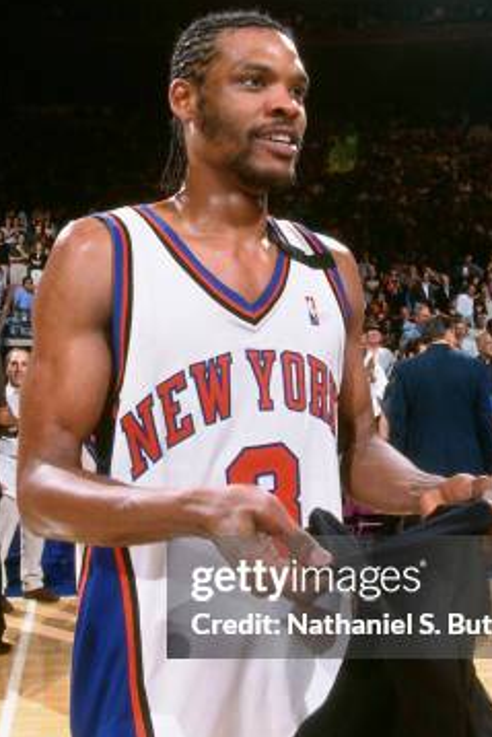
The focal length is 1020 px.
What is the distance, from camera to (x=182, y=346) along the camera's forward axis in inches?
55.4

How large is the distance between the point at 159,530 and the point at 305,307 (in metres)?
0.50

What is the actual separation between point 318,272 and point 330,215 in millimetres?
15738

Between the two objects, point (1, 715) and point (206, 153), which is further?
point (1, 715)

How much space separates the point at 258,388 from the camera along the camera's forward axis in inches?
56.7

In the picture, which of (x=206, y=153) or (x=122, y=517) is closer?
(x=122, y=517)

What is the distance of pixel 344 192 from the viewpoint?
1767cm

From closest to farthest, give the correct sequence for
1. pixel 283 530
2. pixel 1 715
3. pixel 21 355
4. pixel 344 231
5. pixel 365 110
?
1. pixel 283 530
2. pixel 1 715
3. pixel 21 355
4. pixel 344 231
5. pixel 365 110

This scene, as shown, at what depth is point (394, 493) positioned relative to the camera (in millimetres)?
1476

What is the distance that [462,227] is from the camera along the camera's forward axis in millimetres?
16471

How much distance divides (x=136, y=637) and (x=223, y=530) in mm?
368

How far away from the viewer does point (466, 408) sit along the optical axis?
208 inches

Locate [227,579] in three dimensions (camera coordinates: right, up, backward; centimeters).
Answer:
(-2, -25, -119)

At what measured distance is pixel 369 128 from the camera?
64.8ft

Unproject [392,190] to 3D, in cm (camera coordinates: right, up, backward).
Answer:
(253, 308, -1763)

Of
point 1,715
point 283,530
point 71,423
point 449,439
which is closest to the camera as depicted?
point 283,530

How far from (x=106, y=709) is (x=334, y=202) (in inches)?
646

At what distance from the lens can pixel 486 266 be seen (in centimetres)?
1531

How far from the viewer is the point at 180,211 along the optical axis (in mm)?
1549

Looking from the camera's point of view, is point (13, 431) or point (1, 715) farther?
point (13, 431)

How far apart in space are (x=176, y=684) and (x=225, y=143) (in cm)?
76

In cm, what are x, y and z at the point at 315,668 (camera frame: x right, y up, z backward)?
(10, -43, -145)

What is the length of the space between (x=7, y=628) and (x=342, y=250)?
4.76 metres
